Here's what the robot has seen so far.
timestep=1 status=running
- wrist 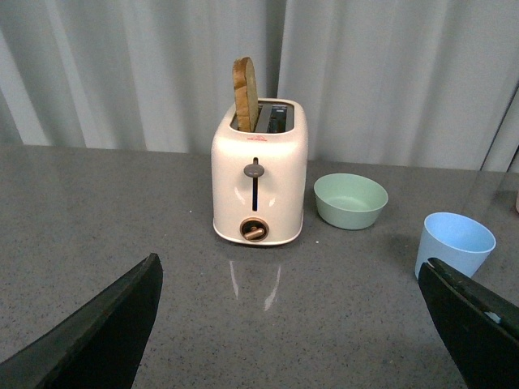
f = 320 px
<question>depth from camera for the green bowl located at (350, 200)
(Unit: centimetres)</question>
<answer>58.6</answer>
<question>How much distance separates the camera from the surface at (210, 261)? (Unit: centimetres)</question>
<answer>44.7</answer>
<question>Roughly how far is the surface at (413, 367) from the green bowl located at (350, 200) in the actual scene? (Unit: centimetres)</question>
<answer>31.2</answer>
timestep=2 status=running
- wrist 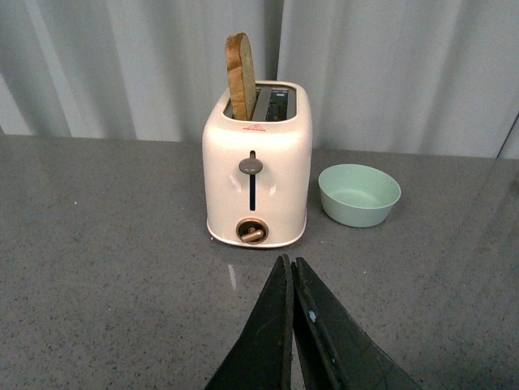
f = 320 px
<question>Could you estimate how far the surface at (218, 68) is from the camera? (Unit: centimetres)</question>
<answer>58.9</answer>
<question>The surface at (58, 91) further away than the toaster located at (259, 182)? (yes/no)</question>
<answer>Yes</answer>
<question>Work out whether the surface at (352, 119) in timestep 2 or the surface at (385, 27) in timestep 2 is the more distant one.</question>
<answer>surface at (352, 119) in timestep 2</answer>
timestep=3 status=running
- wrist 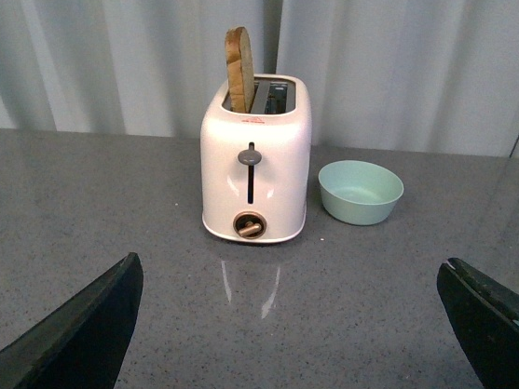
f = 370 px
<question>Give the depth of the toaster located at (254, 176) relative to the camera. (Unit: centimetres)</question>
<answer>40.4</answer>
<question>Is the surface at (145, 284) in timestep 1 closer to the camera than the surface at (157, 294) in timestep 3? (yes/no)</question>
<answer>Yes</answer>
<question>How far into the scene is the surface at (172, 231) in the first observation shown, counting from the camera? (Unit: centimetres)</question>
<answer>50.2</answer>
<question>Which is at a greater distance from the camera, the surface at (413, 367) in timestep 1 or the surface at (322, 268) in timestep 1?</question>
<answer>surface at (322, 268) in timestep 1</answer>
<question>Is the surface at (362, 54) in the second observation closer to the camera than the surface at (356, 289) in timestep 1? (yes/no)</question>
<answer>No</answer>
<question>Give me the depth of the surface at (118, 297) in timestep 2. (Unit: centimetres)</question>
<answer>36.0</answer>
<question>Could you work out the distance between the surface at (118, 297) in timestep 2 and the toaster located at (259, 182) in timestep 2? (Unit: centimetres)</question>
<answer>20.2</answer>
